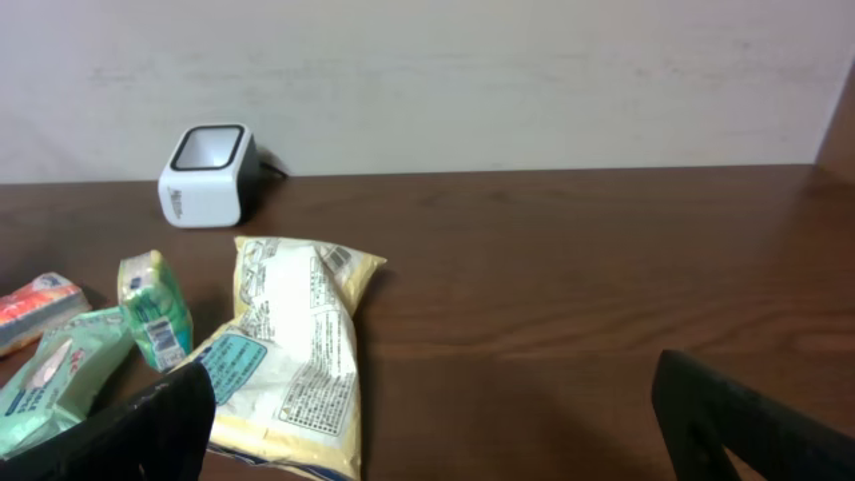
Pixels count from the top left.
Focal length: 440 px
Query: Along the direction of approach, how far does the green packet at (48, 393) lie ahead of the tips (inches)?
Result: About 5.0 inches, forward only.
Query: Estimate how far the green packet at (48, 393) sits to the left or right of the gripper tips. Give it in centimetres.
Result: From here, 23.1 centimetres left.
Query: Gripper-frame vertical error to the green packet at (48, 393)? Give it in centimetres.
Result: Move 12.5 centimetres down.
